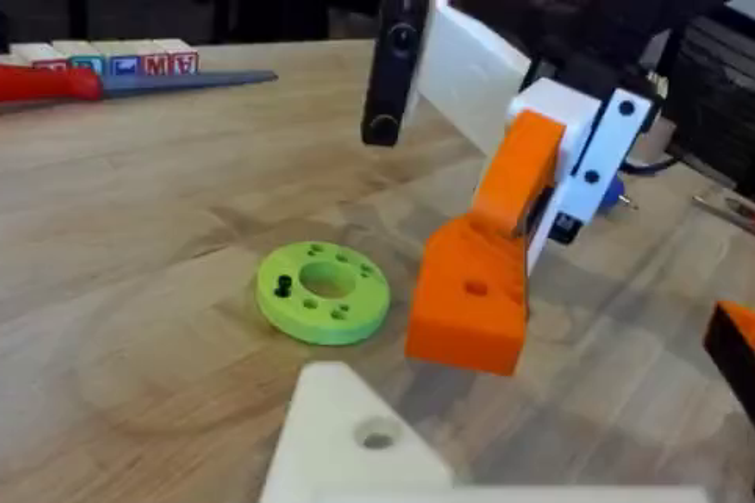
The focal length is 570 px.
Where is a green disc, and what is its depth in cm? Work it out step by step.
Pixel: (323, 296)
Edges: (257, 293), (389, 293)
Apparent span = 389 - 257 = 132 px
Real span ≈ 8.6 cm
Depth = focal length × real span / apparent span = 570 × 8.6 / 132 = 37.1 cm
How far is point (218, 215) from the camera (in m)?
0.433
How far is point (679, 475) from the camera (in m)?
0.376
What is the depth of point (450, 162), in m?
0.632
